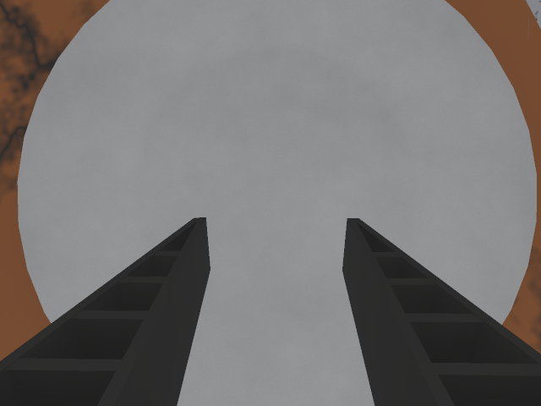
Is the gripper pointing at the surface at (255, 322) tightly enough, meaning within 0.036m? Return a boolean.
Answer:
False
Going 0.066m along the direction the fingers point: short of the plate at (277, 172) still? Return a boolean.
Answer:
True
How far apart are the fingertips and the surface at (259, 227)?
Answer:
0.095m
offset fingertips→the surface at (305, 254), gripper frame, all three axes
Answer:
Right by 0.016m, down by 0.053m, forward by 0.078m
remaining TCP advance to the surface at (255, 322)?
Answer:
0.061m
